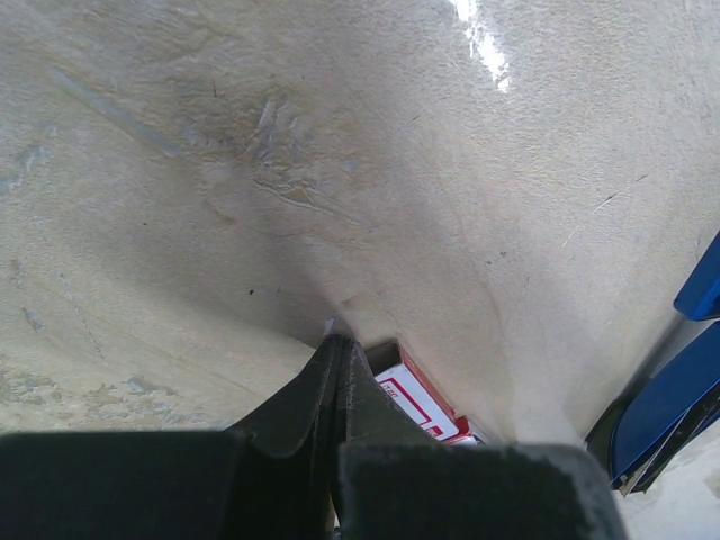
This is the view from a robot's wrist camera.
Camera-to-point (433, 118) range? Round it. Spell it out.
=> ten centimetres
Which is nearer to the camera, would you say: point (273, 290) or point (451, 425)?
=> point (273, 290)
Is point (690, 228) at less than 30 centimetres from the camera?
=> yes
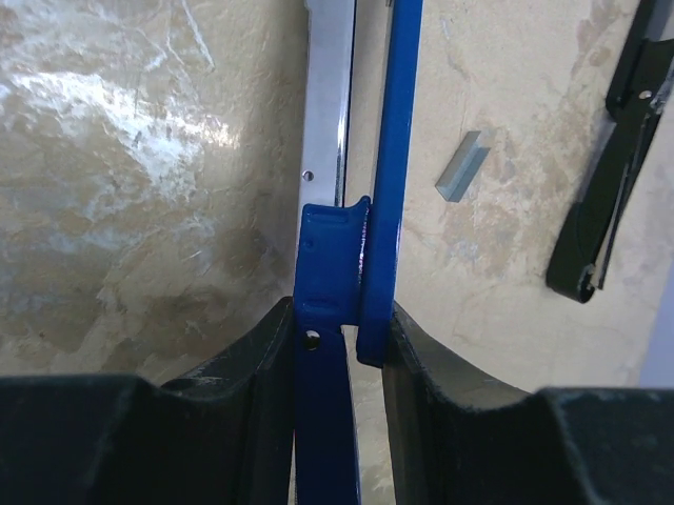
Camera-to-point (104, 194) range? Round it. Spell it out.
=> twelve centimetres
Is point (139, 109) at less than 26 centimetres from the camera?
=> yes
